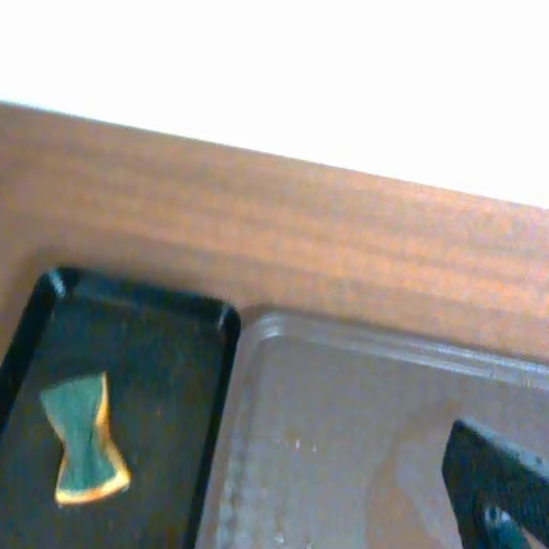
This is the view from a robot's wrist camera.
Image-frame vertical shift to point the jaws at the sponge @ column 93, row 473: down
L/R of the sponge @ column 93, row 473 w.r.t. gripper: left
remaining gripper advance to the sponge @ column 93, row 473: 20 cm
